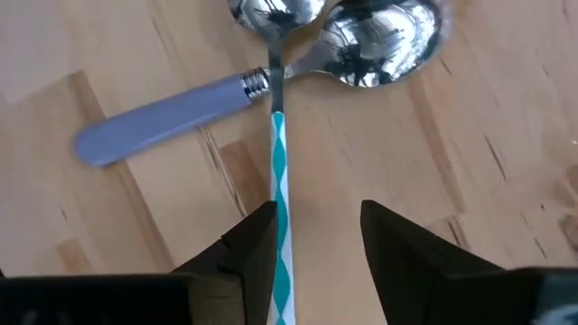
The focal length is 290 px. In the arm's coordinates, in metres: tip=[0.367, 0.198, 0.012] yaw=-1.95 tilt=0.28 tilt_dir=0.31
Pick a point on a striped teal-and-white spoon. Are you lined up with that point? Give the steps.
Striped teal-and-white spoon: at (278, 181)
Spot straight below the gripper: (325, 202)
Gap right in the image ≈ -0.017 m
Gap up in the image ≈ 0.010 m
Image right, in the arm's axes = (cos(yaw), sin(yaw)) = (cos(-1.95), sin(-1.95)) = (-0.370, -0.929)
Image up, in the arm's axes = (-sin(yaw), cos(yaw)) = (0.929, -0.370)
Move = gap right · image right + gap up · image up = -0.017 · (-0.370, -0.929) + 0.010 · (0.929, -0.370) = (0.016, 0.012) m
New position = tip + move = (0.367, 0.198) + (0.016, 0.012) = (0.383, 0.210) m
Distance to move = √(0.016² + 0.012²) = 0.02000 m
Lined up (within 0.02 m)? 0.02000 ≥ 0.02, so no
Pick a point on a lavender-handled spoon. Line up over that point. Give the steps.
Lavender-handled spoon: at (163, 122)
Spot straight below the gripper: (325, 202)
Gap right in the image ≈ -0.066 m
Gap up in the image ≈ 0.032 m
Image right, in the arm's axes = (cos(yaw), sin(yaw)) = (cos(-1.95), sin(-1.95)) = (-0.370, -0.929)
Image up, in the arm's axes = (-sin(yaw), cos(yaw)) = (0.929, -0.370)
Move = gap right · image right + gap up · image up = -0.066 · (-0.370, -0.929) + 0.032 · (0.929, -0.370) = (0.054, 0.049) m
New position = tip + move = (0.367, 0.198) + (0.054, 0.049) = (0.421, 0.247) m
Distance to move = √(0.054² + 0.049²) = 0.073 m
Lined up to begin with (within 0.02 m)? 0.073 ≥ 0.02, so no
